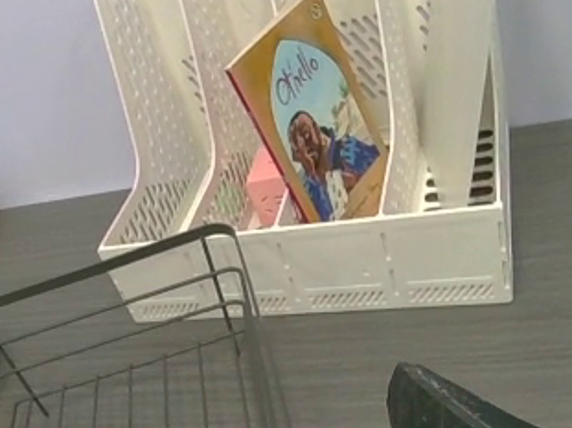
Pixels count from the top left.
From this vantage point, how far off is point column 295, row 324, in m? 0.593 meters
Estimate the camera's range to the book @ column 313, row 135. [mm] 613 millimeters
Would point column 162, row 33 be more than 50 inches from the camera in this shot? no
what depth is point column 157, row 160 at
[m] 0.717 meters
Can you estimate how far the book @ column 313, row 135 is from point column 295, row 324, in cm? 15.7 centimeters
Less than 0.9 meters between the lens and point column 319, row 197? yes
